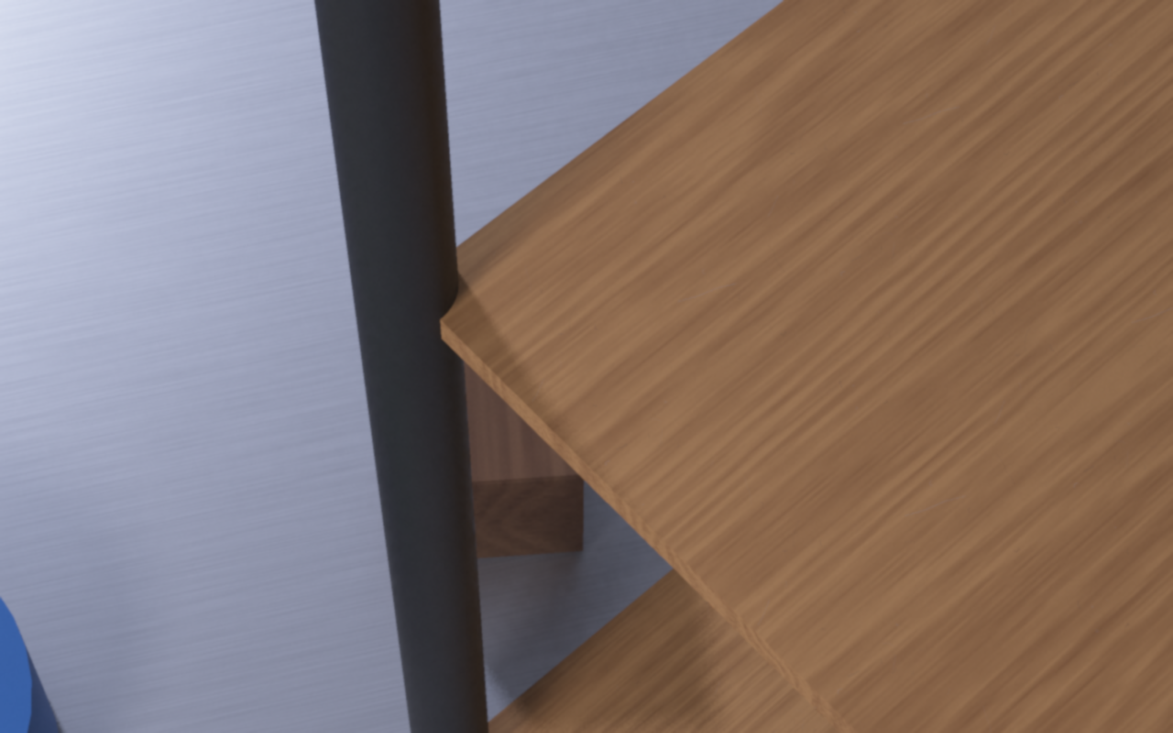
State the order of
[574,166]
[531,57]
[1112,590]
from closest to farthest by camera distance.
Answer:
[1112,590] < [574,166] < [531,57]

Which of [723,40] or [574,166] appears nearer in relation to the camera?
[574,166]

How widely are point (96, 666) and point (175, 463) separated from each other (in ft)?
0.207

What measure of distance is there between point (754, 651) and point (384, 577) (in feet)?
0.336

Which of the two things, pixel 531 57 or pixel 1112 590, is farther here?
pixel 531 57

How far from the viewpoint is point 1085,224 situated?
53.6 cm

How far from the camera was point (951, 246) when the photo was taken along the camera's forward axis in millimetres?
533

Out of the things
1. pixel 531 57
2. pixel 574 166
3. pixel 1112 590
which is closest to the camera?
pixel 1112 590

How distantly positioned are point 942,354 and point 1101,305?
0.105 feet

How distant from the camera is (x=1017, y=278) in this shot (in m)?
0.530

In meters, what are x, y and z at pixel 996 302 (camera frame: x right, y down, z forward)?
(0.076, -0.012, 0.528)

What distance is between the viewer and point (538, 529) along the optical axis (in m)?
0.757

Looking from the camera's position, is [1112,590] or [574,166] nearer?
[1112,590]

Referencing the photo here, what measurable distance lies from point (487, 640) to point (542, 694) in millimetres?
25

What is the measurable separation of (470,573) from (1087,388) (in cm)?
16.6

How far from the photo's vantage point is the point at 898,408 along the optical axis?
20.34 inches

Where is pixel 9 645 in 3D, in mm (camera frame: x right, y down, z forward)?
(-143, 69, 706)

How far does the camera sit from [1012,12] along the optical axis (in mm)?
560

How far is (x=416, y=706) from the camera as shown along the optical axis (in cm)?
69.0

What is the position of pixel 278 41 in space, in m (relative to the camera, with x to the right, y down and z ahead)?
(-0.093, -0.098, 0.854)

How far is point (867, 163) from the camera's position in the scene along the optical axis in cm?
54.2

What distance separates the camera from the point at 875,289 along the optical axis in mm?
529
